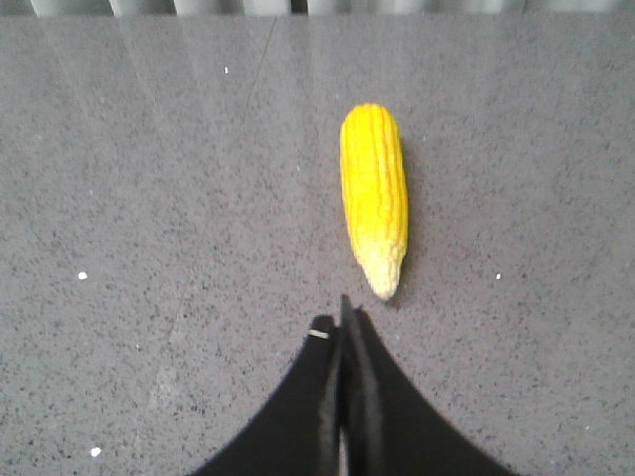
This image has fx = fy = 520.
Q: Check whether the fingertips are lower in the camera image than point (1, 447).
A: no
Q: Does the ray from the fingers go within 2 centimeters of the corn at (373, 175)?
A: no
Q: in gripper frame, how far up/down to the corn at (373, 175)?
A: down 3.7 centimeters
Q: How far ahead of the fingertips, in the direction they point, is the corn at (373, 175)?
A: 26.6 centimeters
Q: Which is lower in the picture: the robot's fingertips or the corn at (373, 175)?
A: the robot's fingertips
